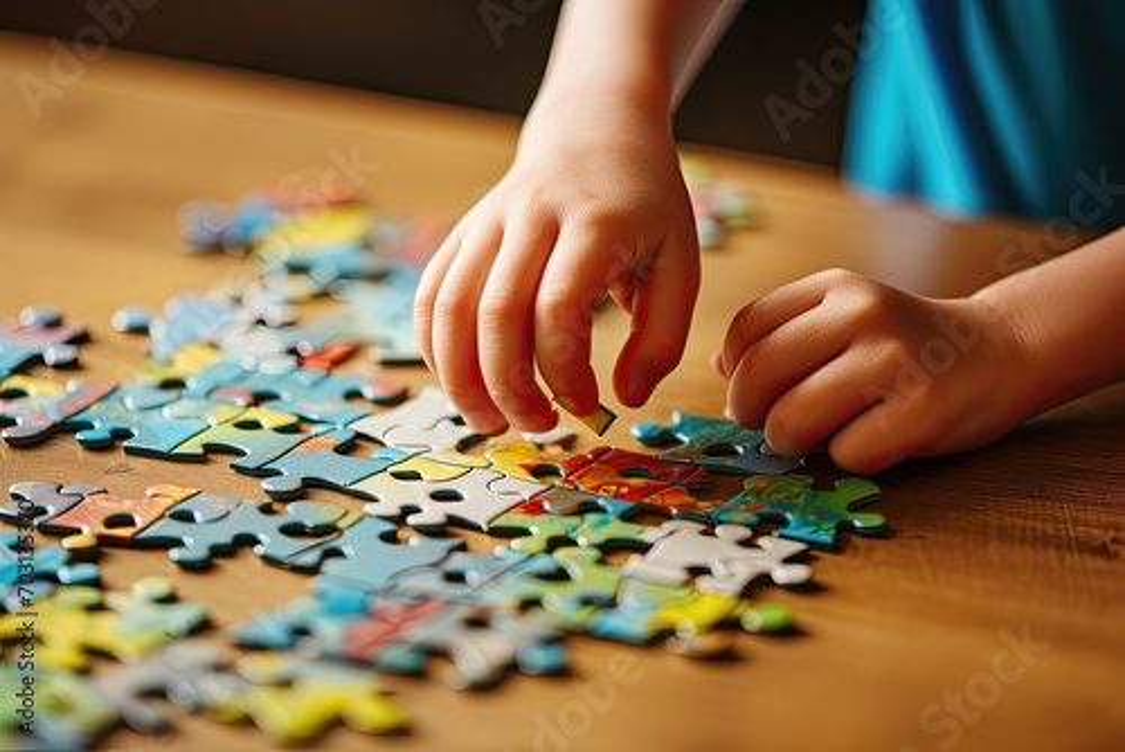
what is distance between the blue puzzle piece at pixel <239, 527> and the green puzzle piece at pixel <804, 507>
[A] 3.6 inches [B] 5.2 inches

B

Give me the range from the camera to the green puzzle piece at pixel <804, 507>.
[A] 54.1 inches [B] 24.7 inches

B

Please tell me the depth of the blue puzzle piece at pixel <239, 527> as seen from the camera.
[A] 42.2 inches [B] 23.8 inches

B

